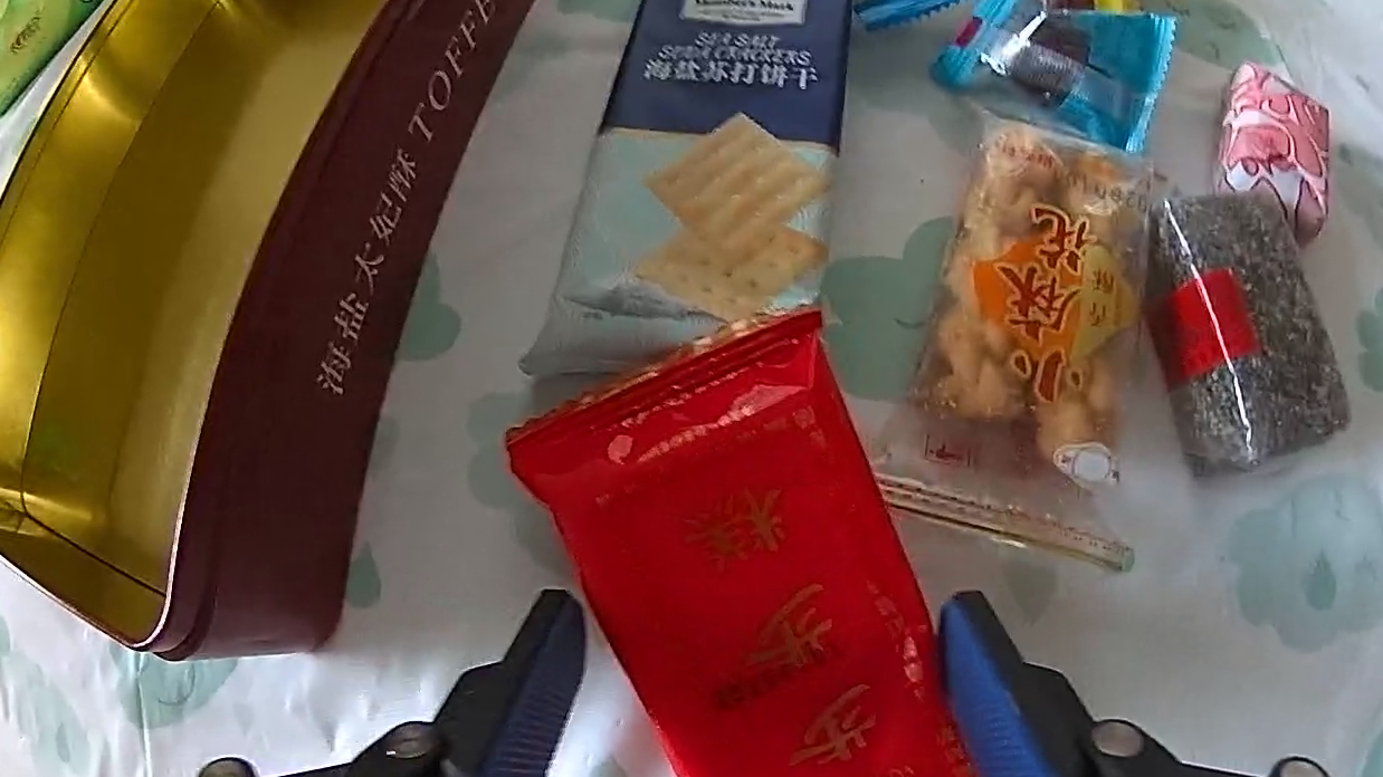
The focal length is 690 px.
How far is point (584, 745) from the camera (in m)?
0.12
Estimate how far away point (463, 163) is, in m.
0.16
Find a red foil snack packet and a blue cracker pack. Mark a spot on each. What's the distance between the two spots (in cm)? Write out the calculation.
Red foil snack packet: pixel (715, 504), depth ≈ 10.7 cm
Blue cracker pack: pixel (703, 211), depth ≈ 13.1 cm
Difference in the image plane ≈ 5.5 cm
Depth difference = 13.1 − 10.7 = 2.4 cm
Total distance = √(difference in the image plane² + depth difference²) = √(5.5² + 2.4²) = 6.0 cm
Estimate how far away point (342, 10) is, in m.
0.18
